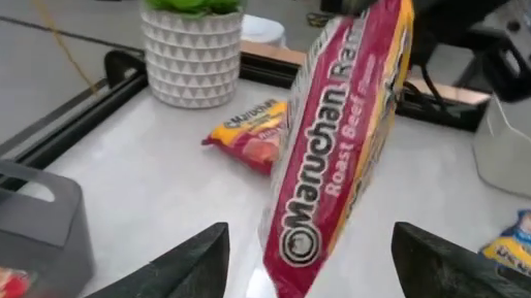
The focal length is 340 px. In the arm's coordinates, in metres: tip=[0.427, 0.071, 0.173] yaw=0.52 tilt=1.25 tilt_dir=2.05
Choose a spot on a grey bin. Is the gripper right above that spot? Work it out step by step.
Grey bin: pixel (16, 231)
Going straight down, the gripper lands at: (312, 242)
Offset right in the picture ≈ -0.227 m
Offset up in the picture ≈ 0.129 m
Picture right, in the arm's axes = (cos(yaw), sin(yaw)) = (cos(0.52), sin(0.52)) = (0.868, 0.497)
Picture up, in the arm's axes = (-sin(yaw), cos(yaw)) = (-0.497, 0.868)
Move = offset right × picture right + offset up × picture up = -0.227 × (0.868, 0.497) + 0.129 × (-0.497, 0.868) = (-0.261, -0.001) m
New position = tip + move = (0.427, 0.071) + (-0.261, -0.001) = (0.166, 0.070) m
Length of the move = √((-0.261)² + (-0.001)²) = 0.261 m
Lined up (within 0.02 m)? 0.261 ≥ 0.02, so no
